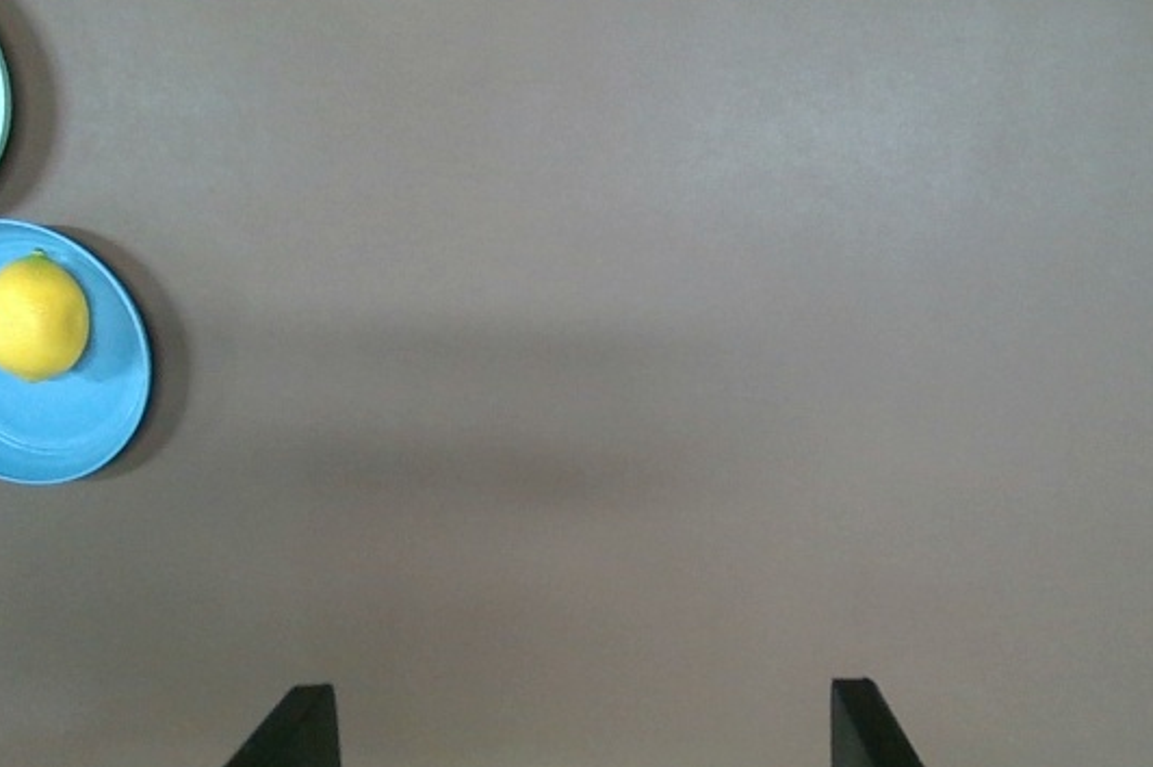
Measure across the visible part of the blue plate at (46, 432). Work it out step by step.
Real size ≈ 19.2 cm
Edge pixels: (47, 230), (47, 482)
Apparent size = 482 - 230 = 252 px
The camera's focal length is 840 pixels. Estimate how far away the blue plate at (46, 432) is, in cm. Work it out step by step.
Depth = focal length · real size / apparent size = 840 · 19.2 / 252 = 64.0 cm
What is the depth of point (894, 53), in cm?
56.1
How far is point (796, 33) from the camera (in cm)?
56.2
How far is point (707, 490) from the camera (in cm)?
63.7
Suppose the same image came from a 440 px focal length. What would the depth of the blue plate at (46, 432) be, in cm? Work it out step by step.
Depth = focal length · real size / apparent size = 440 · 19.2 / 252 = 33.5 cm
